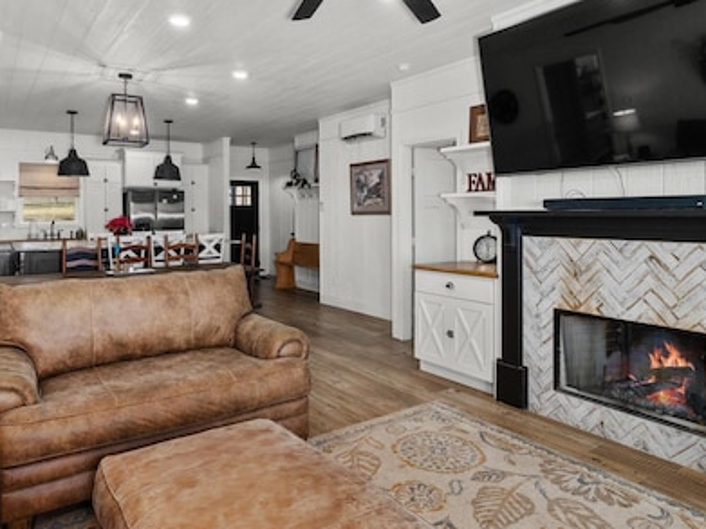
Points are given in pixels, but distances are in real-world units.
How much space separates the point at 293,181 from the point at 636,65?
6895 mm

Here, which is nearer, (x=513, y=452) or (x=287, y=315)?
(x=513, y=452)

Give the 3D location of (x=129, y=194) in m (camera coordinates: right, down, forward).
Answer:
(-3.66, -1.18, 8.73)

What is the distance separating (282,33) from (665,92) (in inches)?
104

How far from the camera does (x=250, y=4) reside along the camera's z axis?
3.40 m

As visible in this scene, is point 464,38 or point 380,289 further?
point 380,289

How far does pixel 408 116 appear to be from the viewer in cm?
517

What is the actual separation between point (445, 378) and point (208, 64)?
11.3ft

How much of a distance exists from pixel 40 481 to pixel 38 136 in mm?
7707

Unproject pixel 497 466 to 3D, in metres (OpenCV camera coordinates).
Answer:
(0.73, 1.01, 2.80)

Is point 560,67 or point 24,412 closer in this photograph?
point 24,412

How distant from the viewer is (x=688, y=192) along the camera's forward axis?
2.82 meters

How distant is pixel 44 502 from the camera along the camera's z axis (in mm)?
2285

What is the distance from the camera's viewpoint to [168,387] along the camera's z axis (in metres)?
2.57

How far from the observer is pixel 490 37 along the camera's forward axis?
3366 mm

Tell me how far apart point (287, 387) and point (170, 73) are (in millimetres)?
3612

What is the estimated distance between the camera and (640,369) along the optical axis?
10.3ft

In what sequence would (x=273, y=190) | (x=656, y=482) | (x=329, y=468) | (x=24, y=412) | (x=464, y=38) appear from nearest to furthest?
(x=329, y=468) < (x=24, y=412) < (x=656, y=482) < (x=464, y=38) < (x=273, y=190)

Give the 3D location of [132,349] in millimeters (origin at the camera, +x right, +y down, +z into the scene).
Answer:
(-1218, 458, 3027)

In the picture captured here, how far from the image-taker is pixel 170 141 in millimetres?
9453

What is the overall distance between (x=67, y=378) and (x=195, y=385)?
0.67m

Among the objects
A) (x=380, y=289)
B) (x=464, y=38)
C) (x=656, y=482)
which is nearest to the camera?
(x=656, y=482)

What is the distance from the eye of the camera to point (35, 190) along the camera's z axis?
8.34 meters
